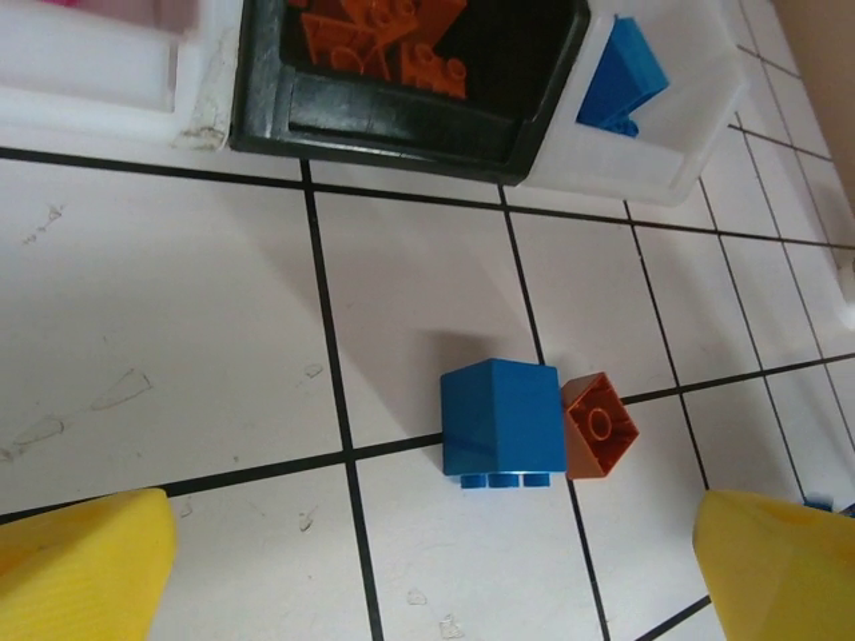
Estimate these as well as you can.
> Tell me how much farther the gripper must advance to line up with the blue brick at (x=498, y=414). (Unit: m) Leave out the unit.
0.076
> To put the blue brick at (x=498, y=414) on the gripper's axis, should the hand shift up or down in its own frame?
down
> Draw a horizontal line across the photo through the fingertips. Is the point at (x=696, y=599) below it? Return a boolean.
true
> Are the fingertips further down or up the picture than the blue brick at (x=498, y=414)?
down
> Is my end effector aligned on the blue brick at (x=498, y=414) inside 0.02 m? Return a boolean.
false
